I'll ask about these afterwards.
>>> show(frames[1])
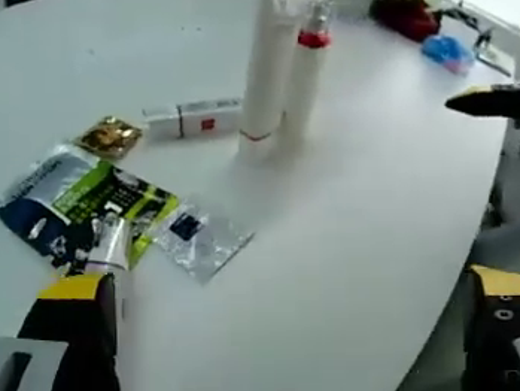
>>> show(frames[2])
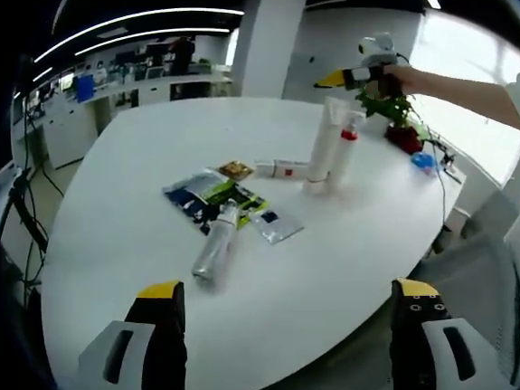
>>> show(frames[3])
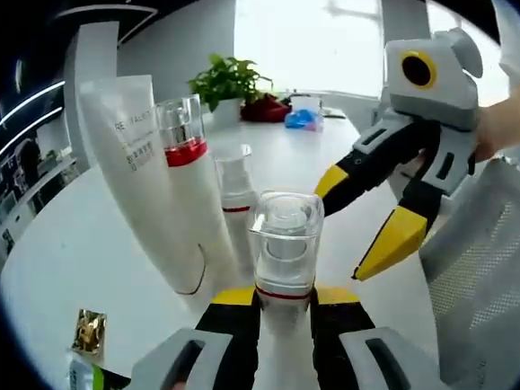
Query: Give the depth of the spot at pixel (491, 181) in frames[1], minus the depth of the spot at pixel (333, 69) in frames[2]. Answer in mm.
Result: -1982 mm
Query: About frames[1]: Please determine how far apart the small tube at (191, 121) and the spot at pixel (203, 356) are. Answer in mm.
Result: 230 mm
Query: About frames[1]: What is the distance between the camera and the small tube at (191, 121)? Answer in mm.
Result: 323 mm
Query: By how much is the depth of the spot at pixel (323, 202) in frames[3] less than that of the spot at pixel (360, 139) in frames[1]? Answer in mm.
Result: 259 mm
